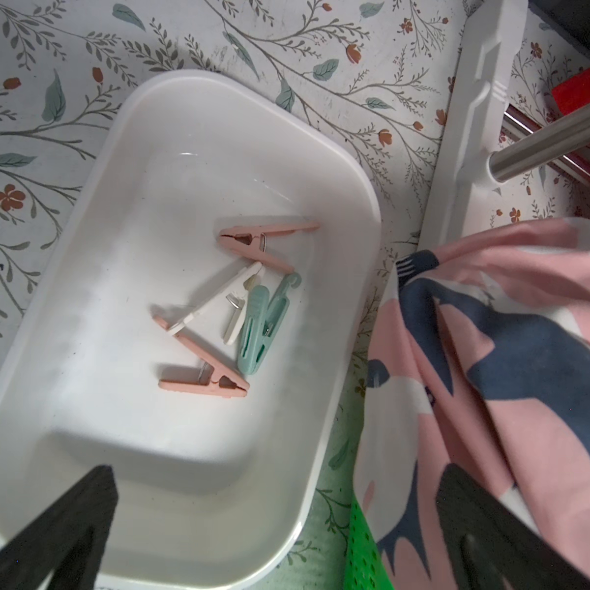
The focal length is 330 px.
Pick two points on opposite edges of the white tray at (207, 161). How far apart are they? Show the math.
True size ≈ 16.0 cm
Edges: (41, 282), (335, 410)
Size in pixels = √((335 - 41)² + (410 - 282)²) = 321 px
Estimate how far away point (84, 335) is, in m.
0.203
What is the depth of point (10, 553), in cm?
6.4
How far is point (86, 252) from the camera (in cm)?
17.6
